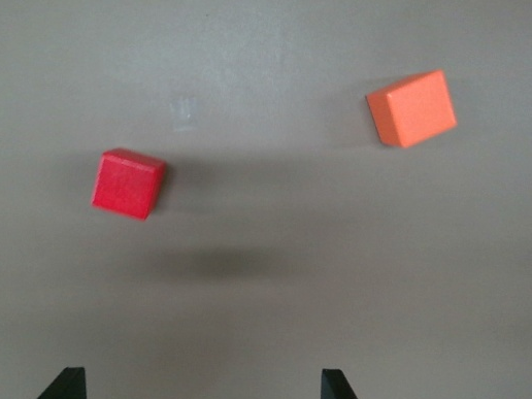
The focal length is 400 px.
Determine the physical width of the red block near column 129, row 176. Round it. About 2 in.
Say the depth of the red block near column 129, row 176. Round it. About 14 in.
